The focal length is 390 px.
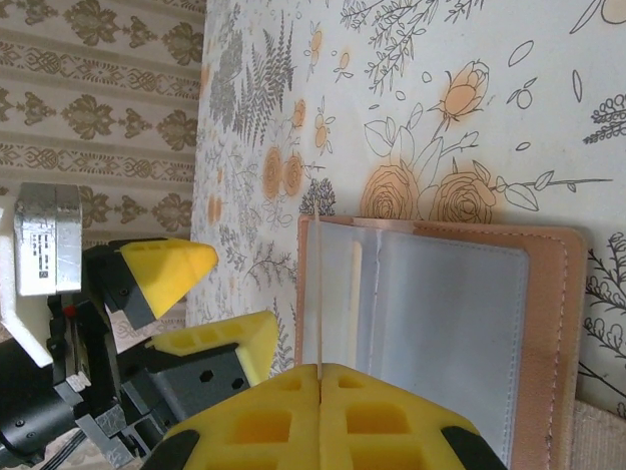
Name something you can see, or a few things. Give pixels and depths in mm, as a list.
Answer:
- credit card (355, 306): 183 mm
- card holder (549, 327): 97 mm

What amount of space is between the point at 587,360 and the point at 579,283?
0.019 m

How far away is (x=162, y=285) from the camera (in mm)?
272

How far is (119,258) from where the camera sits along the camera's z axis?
0.830ft

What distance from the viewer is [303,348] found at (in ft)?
0.767

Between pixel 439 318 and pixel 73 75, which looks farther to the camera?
pixel 73 75

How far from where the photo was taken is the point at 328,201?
0.706 ft

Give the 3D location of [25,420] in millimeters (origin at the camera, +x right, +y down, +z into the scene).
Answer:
(-132, 85, 178)

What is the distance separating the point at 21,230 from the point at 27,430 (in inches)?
3.84

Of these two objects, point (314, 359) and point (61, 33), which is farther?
point (61, 33)

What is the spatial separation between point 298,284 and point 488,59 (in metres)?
0.155

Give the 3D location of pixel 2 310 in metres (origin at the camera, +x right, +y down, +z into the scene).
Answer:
(-0.125, 0.030, 0.156)

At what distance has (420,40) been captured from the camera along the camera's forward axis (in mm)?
151

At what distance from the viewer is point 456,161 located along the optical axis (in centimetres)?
13.3

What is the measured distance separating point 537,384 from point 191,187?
0.667 meters

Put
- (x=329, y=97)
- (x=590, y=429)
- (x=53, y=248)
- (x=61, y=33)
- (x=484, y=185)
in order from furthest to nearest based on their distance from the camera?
(x=61, y=33)
(x=329, y=97)
(x=53, y=248)
(x=484, y=185)
(x=590, y=429)

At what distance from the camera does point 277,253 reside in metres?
0.281

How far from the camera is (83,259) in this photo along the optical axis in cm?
24.4
